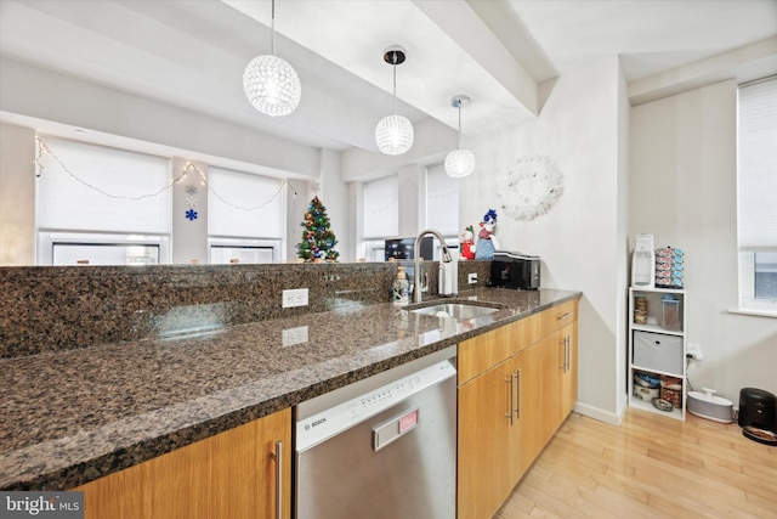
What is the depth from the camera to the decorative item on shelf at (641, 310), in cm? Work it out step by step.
Edges: (641, 296), (640, 324)
Actual size parallel to the image plane ≈ 21.5 cm
Size in pixels = √((641 − 640)² + (324 − 296)²) = 28 px
Focal length ≈ 320 px
Distance from the camera = focal length × actual size ÷ size in pixels = 320 × 21.5 ÷ 28 = 245.7 cm
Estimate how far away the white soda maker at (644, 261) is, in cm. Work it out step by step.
Edges: (643, 234), (642, 286)
Actual size parallel to the image plane ≈ 39.1 cm
Size in pixels = √((643 − 642)² + (286 − 234)²) = 52 px
Distance from the camera = focal length × actual size ÷ size in pixels = 320 × 39.1 ÷ 52 = 240.6 cm
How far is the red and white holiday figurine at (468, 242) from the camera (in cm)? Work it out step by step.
Edges: (467, 226), (467, 260)
Actual size parallel to the image plane ≈ 29.2 cm
Size in pixels = 260 − 226 = 34 px
Distance from the camera = focal length × actual size ÷ size in pixels = 320 × 29.2 ÷ 34 = 274.8 cm
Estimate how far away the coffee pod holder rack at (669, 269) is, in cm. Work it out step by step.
Edges: (669, 245), (669, 288)
Actual size parallel to the image plane ≈ 30.7 cm
Size in pixels = 288 − 245 = 43 px
Distance from the camera = focal length × actual size ÷ size in pixels = 320 × 30.7 ÷ 43 = 228.5 cm
